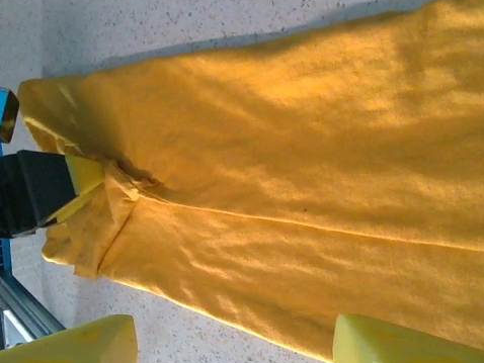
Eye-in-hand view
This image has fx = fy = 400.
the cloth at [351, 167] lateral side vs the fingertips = right
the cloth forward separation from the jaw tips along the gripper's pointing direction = 0.127 m
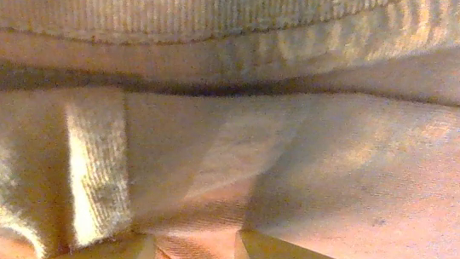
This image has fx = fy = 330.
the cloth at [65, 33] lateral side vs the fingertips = left
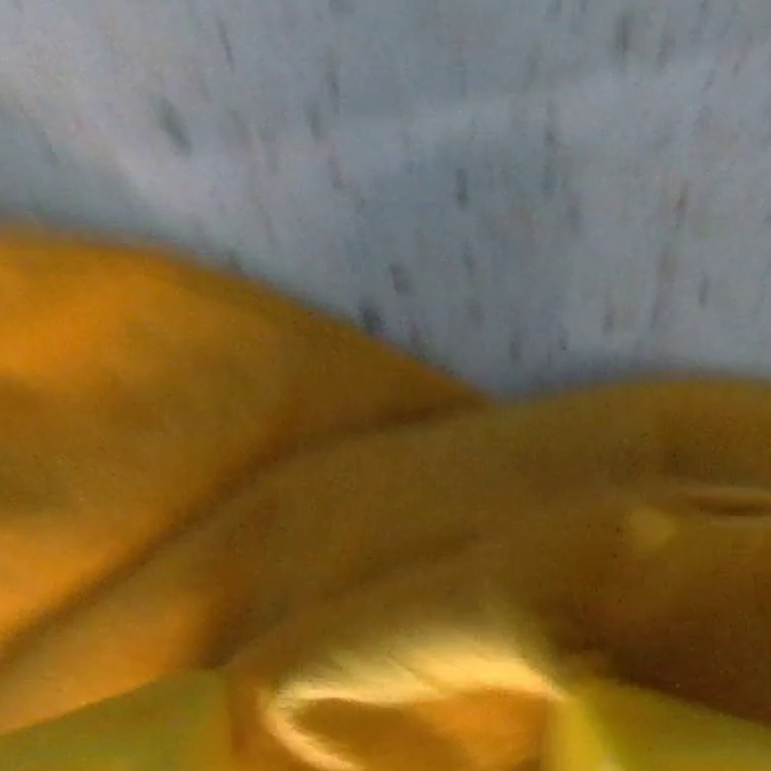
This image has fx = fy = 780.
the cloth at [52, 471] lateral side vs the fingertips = left
